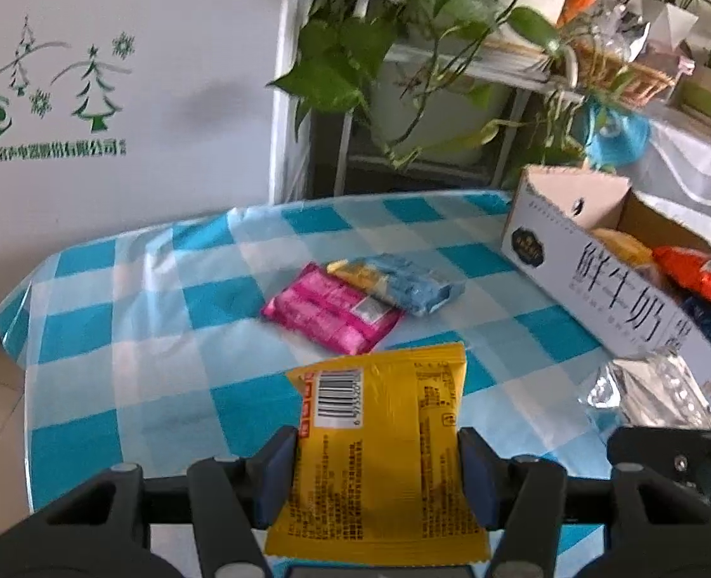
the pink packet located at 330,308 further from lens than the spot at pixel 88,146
No.
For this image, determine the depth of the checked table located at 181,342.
Approximately 287mm.
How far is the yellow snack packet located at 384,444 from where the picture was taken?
Approximately 138mm.
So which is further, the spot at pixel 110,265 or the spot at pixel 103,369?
The spot at pixel 110,265.
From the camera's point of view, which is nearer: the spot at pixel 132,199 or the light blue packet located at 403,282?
The light blue packet located at 403,282.
